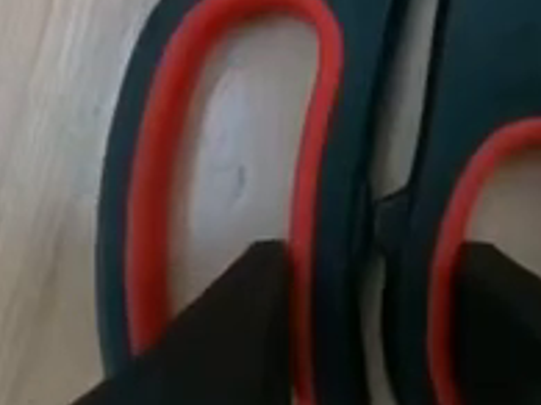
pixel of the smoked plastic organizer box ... Not visible.
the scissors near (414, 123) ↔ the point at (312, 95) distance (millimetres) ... 12
